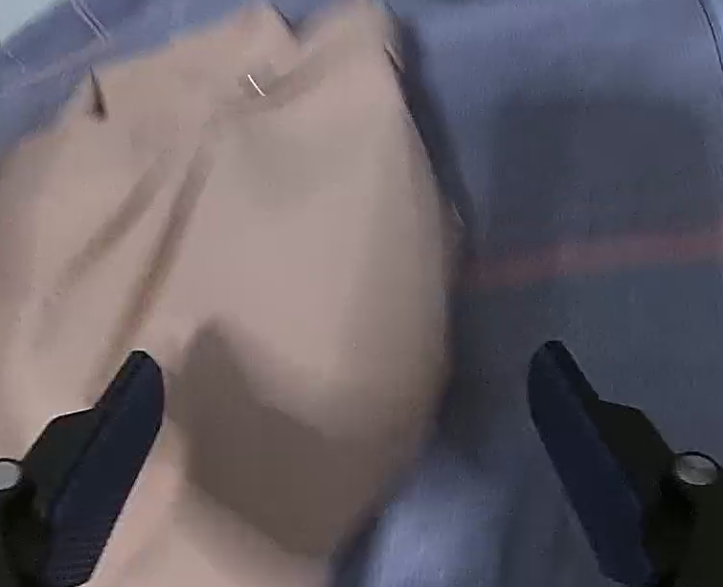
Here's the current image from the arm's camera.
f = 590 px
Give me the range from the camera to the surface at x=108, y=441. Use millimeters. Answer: approximately 92 mm
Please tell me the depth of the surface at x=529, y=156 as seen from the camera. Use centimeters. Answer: approximately 17.6 cm
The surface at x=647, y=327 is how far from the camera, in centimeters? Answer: approximately 13.3 cm
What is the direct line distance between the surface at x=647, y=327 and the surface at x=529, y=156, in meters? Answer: approximately 0.070 m
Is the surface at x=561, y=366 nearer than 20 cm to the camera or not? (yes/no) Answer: yes
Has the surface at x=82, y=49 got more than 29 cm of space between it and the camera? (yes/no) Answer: yes
